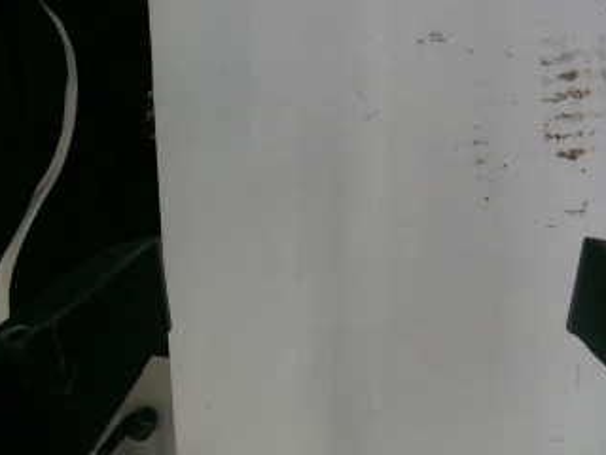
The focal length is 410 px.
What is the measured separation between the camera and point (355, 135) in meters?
0.235

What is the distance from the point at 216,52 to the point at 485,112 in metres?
0.158

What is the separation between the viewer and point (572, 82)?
0.229m

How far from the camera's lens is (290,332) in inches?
9.42

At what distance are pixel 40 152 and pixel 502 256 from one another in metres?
0.351

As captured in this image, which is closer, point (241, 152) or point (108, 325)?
point (108, 325)

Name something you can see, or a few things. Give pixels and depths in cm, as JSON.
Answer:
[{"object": "white sheet", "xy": [355, 143], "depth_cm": 23.5}]

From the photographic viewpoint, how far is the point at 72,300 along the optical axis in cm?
6.9

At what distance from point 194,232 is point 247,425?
0.116 m

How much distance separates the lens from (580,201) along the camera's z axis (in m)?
0.230

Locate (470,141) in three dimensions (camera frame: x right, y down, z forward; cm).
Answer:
(9.7, -5.0, 23.2)

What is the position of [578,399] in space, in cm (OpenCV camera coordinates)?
(16.4, 10.2, 23.3)

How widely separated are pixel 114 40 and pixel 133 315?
14.36 inches

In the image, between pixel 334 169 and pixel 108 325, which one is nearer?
pixel 108 325

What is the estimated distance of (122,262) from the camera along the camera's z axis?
82mm

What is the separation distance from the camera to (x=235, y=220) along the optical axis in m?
0.239

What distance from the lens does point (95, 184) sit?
361 mm
